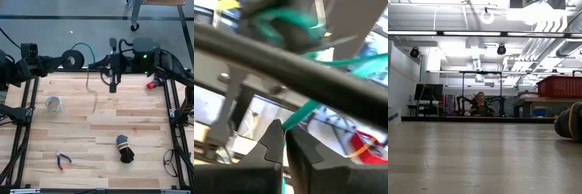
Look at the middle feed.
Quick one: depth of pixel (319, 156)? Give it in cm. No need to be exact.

Looks like 6 centimeters.

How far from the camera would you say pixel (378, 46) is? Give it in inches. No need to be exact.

About 140 inches.

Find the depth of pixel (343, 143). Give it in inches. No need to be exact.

117 inches, roughly.

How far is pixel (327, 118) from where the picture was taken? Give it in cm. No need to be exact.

About 345 centimeters from the camera.

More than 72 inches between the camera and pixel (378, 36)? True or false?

true

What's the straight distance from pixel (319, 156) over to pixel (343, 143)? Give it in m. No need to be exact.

Best guess: 3.10 meters.

